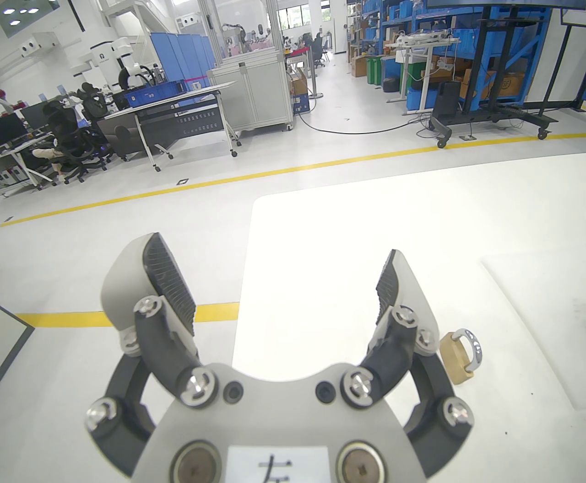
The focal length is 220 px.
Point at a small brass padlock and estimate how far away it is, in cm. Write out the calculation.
Location: (460, 367)
Edges: (454, 332), (469, 378)
Size in the image = sqrt((469 - 454)^2 + (378 - 332)^2) = 48 px
Real size ≈ 4.5 cm
Distance from the camera = focal length * real size / size in the image = 220 * 4.5 / 48 = 20.6 cm
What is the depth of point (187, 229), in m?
1.868
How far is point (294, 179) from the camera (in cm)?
213.7
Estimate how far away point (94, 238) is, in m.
2.051
